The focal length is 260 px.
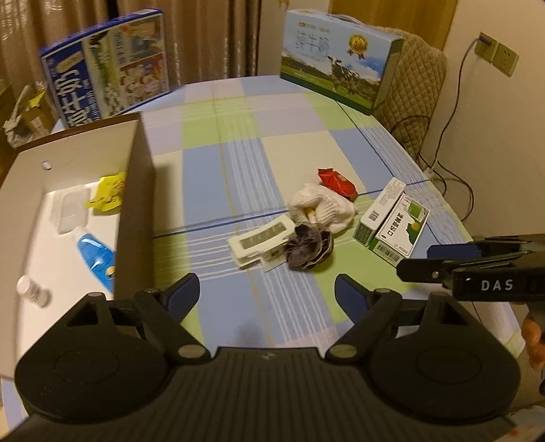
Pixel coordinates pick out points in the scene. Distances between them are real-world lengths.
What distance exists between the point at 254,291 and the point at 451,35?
1.045 meters

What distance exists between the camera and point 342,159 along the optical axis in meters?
0.447

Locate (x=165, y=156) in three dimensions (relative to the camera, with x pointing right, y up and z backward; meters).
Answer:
(-0.187, 0.112, -0.414)

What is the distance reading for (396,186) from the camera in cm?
36.6

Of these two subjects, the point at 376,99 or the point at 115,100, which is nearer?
the point at 115,100

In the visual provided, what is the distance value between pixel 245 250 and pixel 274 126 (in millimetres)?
295

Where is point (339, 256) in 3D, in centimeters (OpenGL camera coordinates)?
(8.7, -4.6, -33.0)

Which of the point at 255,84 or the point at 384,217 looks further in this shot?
the point at 255,84

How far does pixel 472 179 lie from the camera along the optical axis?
706mm

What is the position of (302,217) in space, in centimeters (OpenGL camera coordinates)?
(3.9, 0.5, -33.4)

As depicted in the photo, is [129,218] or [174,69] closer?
[129,218]

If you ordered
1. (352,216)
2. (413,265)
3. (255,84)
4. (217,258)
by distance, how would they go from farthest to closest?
(255,84) > (352,216) > (217,258) > (413,265)

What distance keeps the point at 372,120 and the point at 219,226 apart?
1.431ft

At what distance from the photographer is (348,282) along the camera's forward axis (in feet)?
0.393

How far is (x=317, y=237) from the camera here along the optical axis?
0.944 ft

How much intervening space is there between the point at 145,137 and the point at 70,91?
26.8cm

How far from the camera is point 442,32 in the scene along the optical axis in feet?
1.918

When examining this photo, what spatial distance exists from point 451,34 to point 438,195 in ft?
2.382

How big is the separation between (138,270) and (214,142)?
292 mm

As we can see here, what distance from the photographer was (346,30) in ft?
1.416

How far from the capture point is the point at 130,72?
0.430 metres

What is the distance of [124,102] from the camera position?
0.472m

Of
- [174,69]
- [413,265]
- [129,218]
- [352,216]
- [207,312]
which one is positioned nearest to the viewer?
[413,265]
